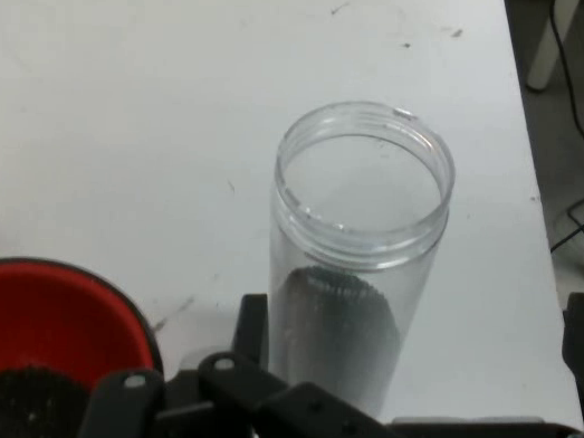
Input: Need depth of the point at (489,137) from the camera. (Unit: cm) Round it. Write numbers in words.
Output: Forty-nine centimetres
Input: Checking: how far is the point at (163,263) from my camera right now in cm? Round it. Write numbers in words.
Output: Forty-one centimetres
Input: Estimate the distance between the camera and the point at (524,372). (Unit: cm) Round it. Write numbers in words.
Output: Thirty-seven centimetres
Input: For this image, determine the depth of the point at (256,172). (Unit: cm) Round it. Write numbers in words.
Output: Forty-six centimetres
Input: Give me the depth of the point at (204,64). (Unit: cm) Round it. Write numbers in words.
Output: Fifty-three centimetres
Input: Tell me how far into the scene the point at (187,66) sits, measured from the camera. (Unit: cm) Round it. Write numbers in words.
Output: Fifty-two centimetres
